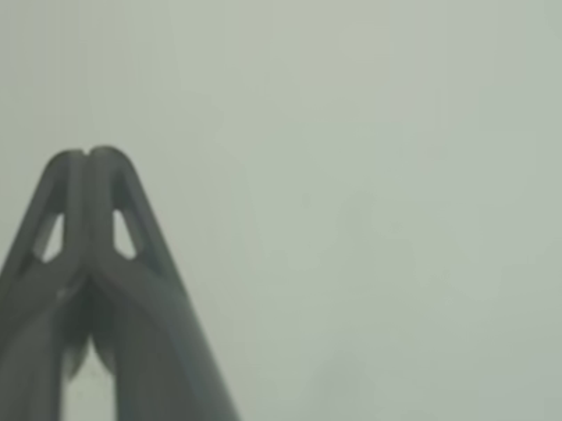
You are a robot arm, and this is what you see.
Can you tell how far pixel (313, 371) is from the camera? I need it in centimetres. Reply in plain English. The camera is 98.3 centimetres from pixel (313, 371).
Depth ordering question: pixel (123, 28) in front of pixel (451, 400) relative to the camera? (Y/N) Y
in the picture how much farther away pixel (440, 402) is than pixel (420, 86)
I need it in centimetres. Reply in plain English. Around 27.6 centimetres deeper.
Based on this photo, what's the distance between pixel (420, 86) and pixel (430, 97)? I need it in centimetres. Reply in plain English. Straight line: 1.8 centimetres.
